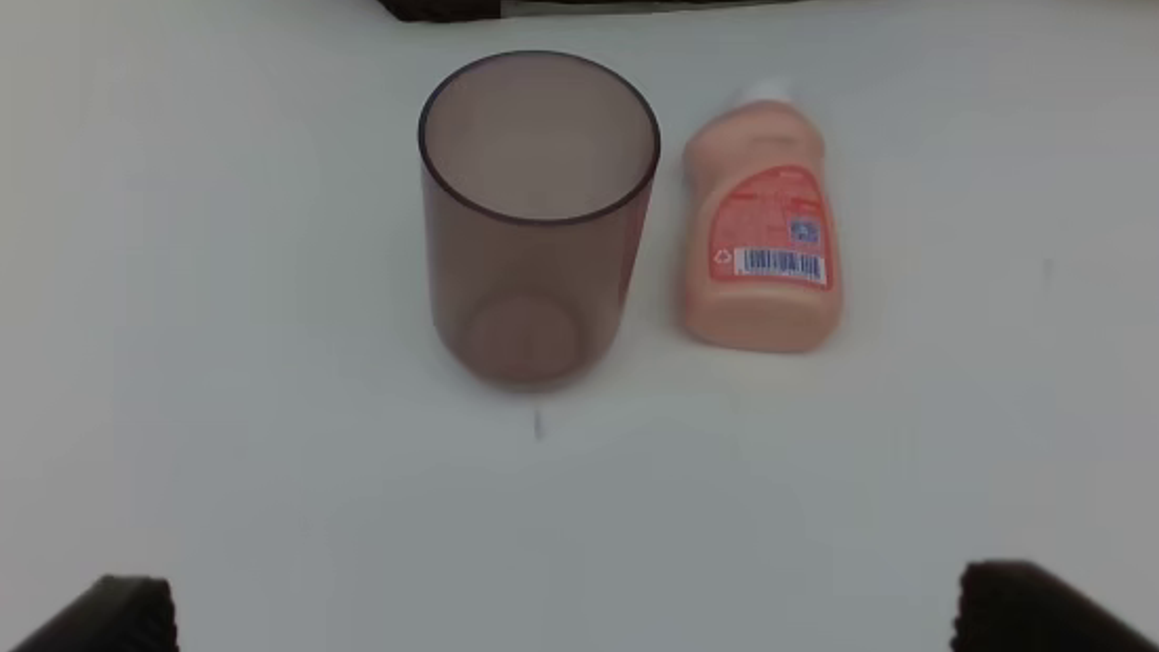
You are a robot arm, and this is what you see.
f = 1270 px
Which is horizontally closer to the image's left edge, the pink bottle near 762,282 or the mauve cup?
The mauve cup.
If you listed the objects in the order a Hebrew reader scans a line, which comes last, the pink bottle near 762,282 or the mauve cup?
The mauve cup.
